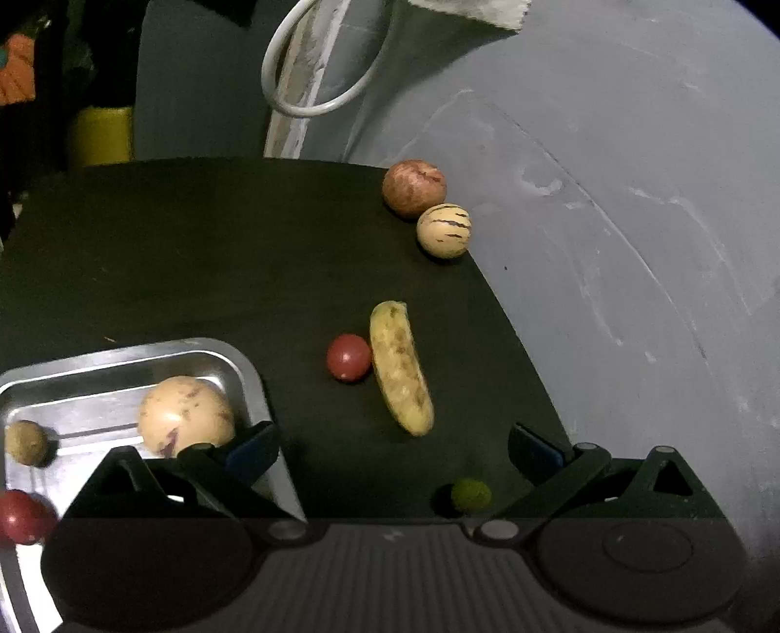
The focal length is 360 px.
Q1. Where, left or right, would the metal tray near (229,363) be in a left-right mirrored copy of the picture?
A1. Right.

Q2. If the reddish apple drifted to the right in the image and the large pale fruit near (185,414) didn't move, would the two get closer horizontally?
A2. No.

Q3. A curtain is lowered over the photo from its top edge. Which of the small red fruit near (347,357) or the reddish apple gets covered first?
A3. The reddish apple.

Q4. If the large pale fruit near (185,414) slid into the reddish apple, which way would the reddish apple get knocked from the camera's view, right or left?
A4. Right.

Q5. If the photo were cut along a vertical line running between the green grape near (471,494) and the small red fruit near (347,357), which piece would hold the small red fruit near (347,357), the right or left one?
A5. Left.

